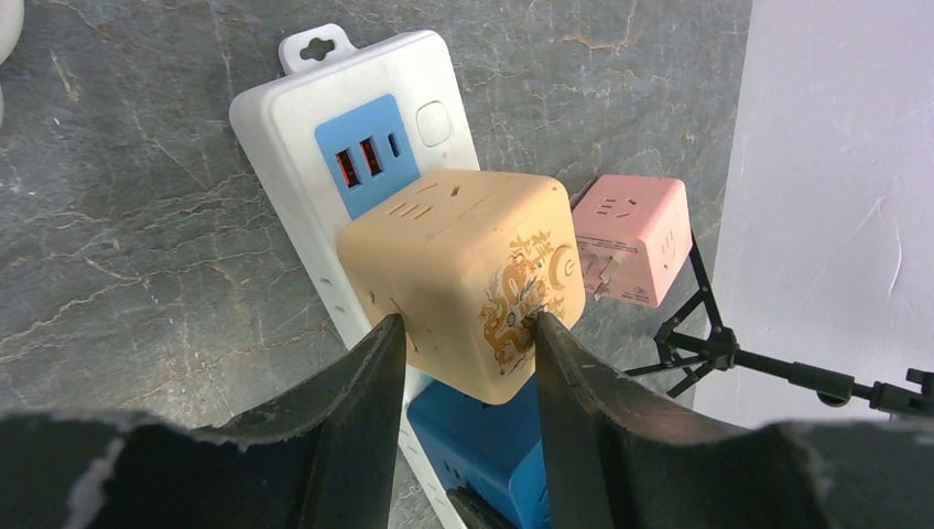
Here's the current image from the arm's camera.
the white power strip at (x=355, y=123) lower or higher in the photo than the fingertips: higher
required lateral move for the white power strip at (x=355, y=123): left
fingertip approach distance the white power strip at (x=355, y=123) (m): 0.052
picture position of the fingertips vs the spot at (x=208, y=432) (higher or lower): higher
